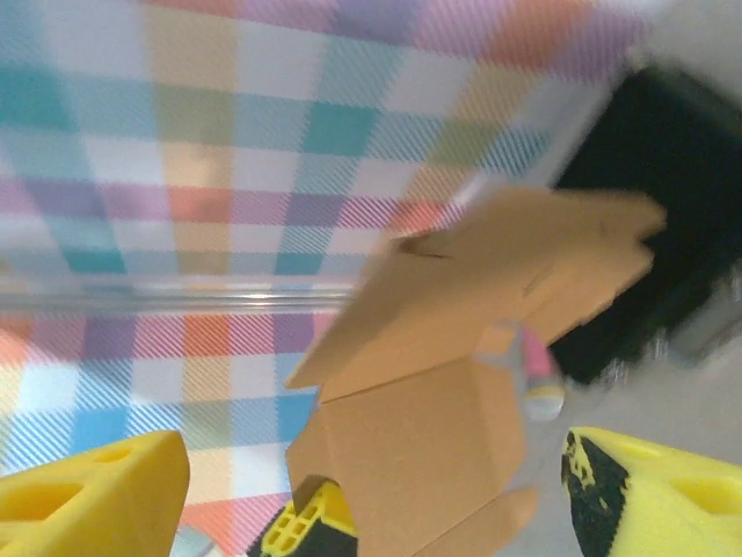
which way does the black case located at [666, 139] need to move to get to the cardboard located at [415, 429]? left or right?
Answer: left
With the cardboard located at [415, 429] as the fixed target, is the black case located at [666, 139] moved down or up in the image?
Answer: down
Would the fingertips go beyond being level with the black case located at [666, 139] if the gripper moved 70 cm the way it points?
Answer: yes
